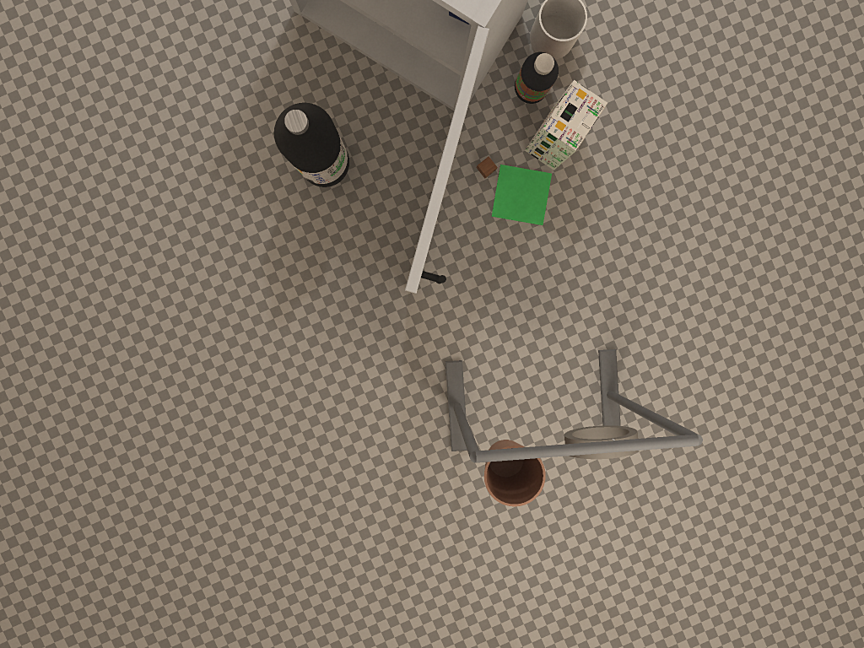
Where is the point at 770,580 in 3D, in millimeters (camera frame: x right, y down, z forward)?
(617, 466, 1345)

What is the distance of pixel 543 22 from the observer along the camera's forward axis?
1.287 m

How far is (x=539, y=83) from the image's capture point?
119.3 cm

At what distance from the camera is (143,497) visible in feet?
4.301

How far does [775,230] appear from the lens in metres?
1.317

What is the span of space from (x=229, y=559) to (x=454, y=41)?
0.952m

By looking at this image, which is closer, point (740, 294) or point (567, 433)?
point (567, 433)

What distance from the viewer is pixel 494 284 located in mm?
1309

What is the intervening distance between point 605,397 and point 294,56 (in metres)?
0.809

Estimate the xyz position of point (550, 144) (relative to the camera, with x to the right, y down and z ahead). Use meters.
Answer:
(0.188, -0.285, 1.173)

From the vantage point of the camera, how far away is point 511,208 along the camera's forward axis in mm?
1300

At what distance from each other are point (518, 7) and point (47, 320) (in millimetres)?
951

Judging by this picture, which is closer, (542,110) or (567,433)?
(567,433)

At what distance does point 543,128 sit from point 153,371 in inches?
30.82

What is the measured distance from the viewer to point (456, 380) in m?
1.303

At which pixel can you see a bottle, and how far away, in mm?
(536,78), 1187 mm

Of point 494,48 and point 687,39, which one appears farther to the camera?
point 687,39

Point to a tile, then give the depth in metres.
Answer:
(521, 195), 1.300 metres

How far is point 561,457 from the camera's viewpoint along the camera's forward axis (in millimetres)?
1326
